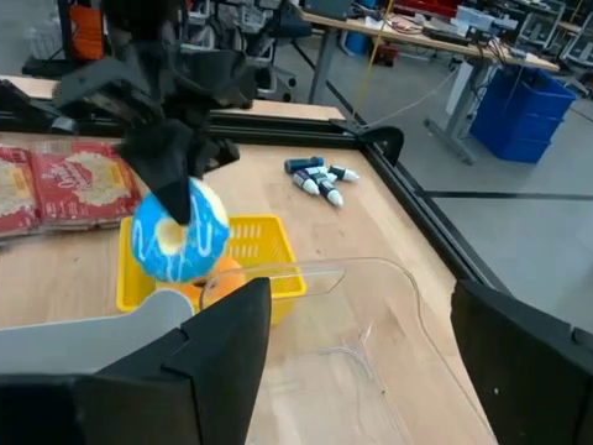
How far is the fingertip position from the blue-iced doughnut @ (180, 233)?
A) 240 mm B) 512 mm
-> A) 240 mm
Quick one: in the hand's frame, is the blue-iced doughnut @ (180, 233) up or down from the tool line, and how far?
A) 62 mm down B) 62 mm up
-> A) 62 mm down
